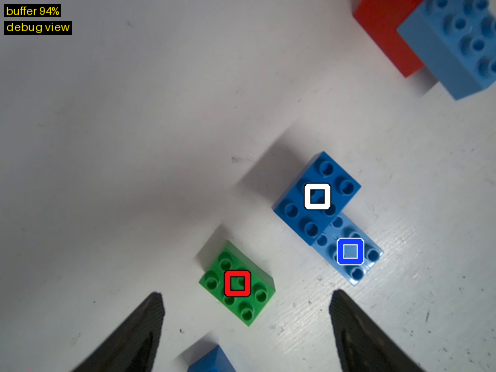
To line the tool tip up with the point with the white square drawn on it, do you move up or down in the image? up
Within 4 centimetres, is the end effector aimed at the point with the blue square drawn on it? nope
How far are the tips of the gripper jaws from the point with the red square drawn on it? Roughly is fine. 6 centimetres
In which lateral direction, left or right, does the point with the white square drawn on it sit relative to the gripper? right
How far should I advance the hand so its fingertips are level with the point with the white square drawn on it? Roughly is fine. 5 centimetres
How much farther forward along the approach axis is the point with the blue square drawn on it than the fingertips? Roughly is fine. 5 centimetres
